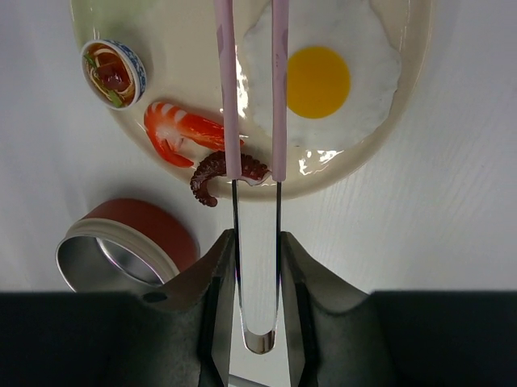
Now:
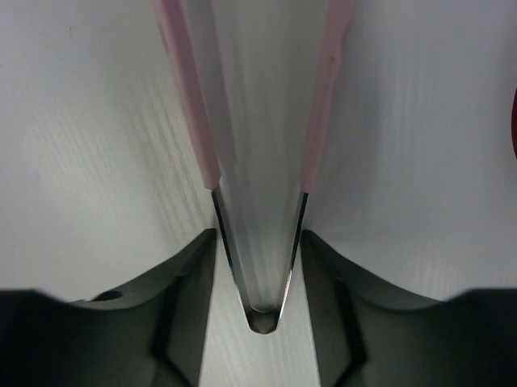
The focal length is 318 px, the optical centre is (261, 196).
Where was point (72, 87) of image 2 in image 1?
[341, 240]
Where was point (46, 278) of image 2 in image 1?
[260, 295]
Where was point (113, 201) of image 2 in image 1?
hidden
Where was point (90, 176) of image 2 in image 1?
hidden
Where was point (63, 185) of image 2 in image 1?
hidden
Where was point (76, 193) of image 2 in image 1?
hidden
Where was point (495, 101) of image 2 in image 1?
out of view
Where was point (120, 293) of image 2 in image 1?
on the gripper
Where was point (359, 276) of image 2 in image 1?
on the gripper
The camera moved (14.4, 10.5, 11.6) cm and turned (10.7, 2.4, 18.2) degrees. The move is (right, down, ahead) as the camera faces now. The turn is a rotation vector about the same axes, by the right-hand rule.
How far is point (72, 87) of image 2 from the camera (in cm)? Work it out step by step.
In image 1: (341, 240)
Lens distortion: small
With the camera's turn undone = (341, 240) rotated by (-10.7, -2.4, -18.2) degrees = (349, 275)
Shift in x = 349 - 72 = 277 px
Pixels from centre = 349 - 261 = 88 px
Depth = (focal length * move right - pixels from centre * move ahead) / shift = (318 * 14.4 - 88 * 11.6) / 277 = (4579.2 - 1020.8) / 277 = 3558.4 / 277 = 12.8 cm
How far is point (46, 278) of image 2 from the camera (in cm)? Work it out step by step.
In image 1: (260, 295)
Lens distortion: small
With the camera's turn undone = (260, 295) rotated by (-10.7, -2.4, -18.2) degrees = (290, 361)
Shift in x = 290 - 46 = 244 px
Pixels from centre = 290 - 261 = 29 px
Depth = (focal length * move right - pixels from centre * move ahead) / shift = (318 * 14.4 - 29 * 11.6) / 244 = (4579.2 - 336.4) / 244 = 4242.8 / 244 = 17.4 cm
